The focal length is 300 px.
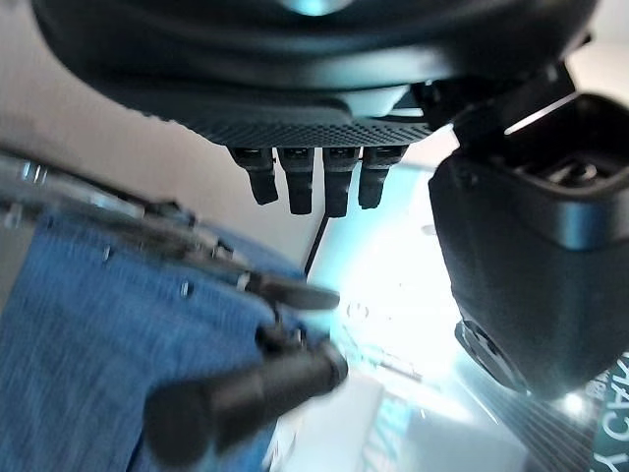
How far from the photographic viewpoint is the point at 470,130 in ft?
0.194

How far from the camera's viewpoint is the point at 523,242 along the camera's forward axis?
60mm

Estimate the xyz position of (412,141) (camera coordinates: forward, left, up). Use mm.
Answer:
(75, -21, 27)

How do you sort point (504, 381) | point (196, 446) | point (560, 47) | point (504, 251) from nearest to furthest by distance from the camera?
point (560, 47)
point (504, 251)
point (504, 381)
point (196, 446)

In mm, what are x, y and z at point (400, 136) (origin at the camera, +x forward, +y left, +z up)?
(72, -17, 27)

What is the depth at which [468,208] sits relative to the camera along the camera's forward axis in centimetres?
6.8

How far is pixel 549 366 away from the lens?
0.078 m

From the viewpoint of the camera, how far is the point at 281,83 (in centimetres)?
5.2

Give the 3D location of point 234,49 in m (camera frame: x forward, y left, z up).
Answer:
(0.047, 0.015, 0.031)

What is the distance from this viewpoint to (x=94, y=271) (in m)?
0.256

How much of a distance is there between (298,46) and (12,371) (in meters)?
0.360

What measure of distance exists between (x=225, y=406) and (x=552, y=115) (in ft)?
0.544

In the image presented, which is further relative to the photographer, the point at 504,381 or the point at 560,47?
the point at 504,381

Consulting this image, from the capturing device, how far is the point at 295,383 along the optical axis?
0.203 metres

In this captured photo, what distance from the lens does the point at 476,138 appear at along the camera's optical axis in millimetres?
60

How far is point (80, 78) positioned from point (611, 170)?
0.095 m

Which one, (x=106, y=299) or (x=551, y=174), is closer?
(x=551, y=174)

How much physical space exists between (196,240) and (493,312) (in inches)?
10.69

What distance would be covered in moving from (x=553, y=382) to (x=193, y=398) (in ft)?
0.480

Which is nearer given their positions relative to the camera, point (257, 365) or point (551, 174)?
point (551, 174)

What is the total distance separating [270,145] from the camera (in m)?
0.083

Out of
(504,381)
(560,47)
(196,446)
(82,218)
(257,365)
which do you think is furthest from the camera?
(82,218)

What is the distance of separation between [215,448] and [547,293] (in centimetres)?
14.9
